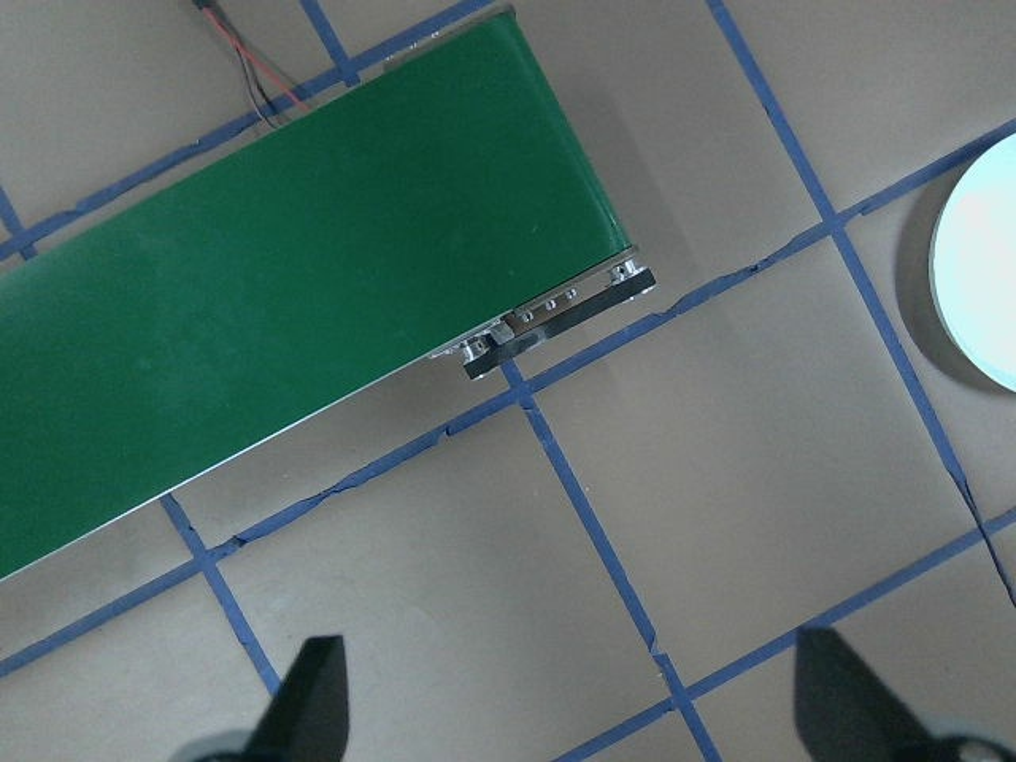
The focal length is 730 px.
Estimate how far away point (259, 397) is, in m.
0.392
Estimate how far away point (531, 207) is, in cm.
40.0
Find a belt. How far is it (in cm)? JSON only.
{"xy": [269, 302], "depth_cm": 39.0}
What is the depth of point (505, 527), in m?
0.484
